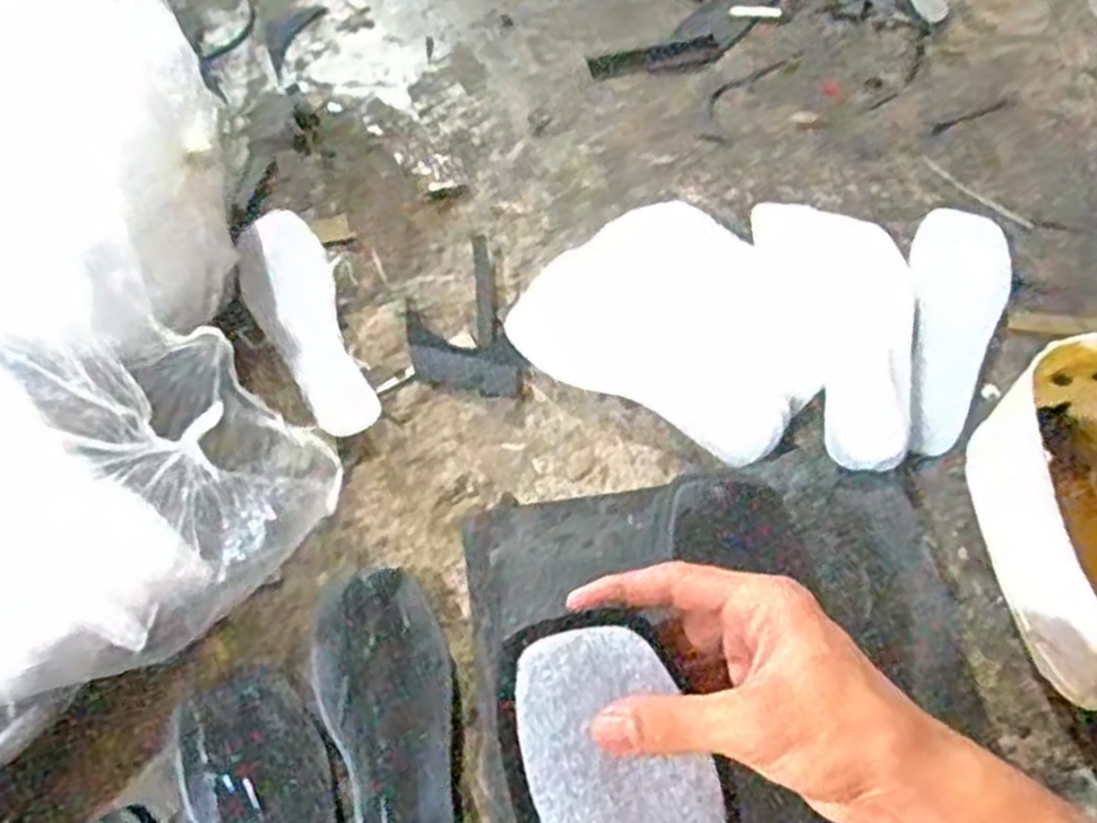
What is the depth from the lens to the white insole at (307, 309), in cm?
70.3
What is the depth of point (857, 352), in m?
0.652
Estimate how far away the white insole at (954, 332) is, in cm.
67.1
